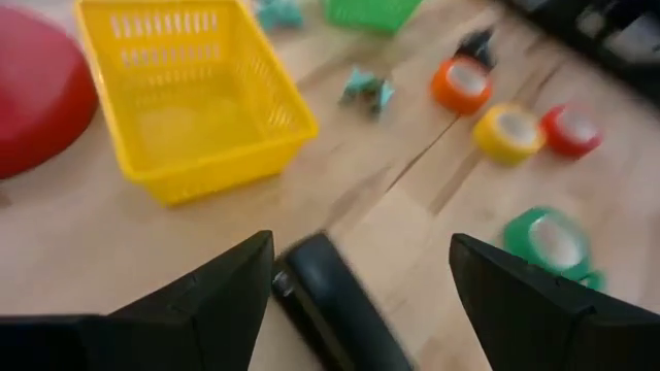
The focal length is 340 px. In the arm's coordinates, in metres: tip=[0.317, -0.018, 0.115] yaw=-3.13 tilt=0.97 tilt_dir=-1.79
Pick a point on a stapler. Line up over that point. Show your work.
Stapler: pixel (330, 299)
Spot straight below the gripper: (309, 300)
Gap right in the picture ≈ 0.010 m
Gap up in the picture ≈ 0.001 m
Picture right, in the arm's axes = (cos(yaw), sin(yaw)) = (cos(-3.13), sin(-3.13)) = (-1.000, -0.012)
Picture up, in the arm's axes = (-sin(yaw), cos(yaw)) = (0.012, -1.000)
Move = gap right × picture right + gap up × picture up = 0.010 × (-1.000, -0.012) + 0.001 × (0.012, -1.000) = (-0.010, -0.001) m
New position = tip + move = (0.317, -0.018) + (-0.010, -0.001) = (0.307, -0.019) m
Distance to move = √((-0.010)² + (-0.001)²) = 0.010 m
Lined up to begin with (within 0.02 m)? 0.010 < 0.02, so yes
